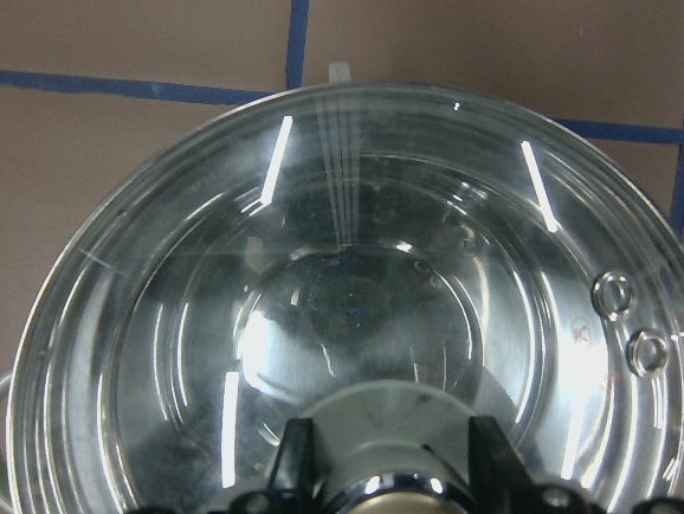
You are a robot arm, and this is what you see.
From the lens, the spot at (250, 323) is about 269 millimeters away.
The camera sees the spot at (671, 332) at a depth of 201 millimeters.
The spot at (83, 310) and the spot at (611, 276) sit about 197 millimeters from each other.
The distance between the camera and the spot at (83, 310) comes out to 195 millimeters.
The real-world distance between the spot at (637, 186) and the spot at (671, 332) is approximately 57 millimeters.
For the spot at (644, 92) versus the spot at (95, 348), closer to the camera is the spot at (95, 348).
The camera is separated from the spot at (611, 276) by 210 millimeters.
